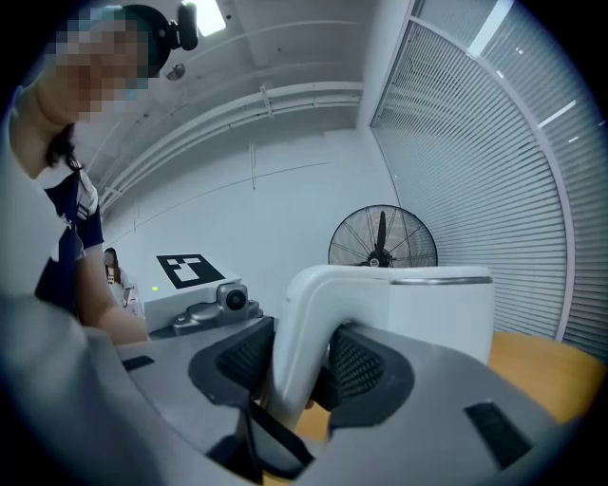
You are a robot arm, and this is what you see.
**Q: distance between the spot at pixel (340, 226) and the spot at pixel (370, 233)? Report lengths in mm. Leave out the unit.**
238

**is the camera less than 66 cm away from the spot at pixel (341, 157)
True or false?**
False

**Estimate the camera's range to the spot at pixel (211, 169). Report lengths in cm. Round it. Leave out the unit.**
155

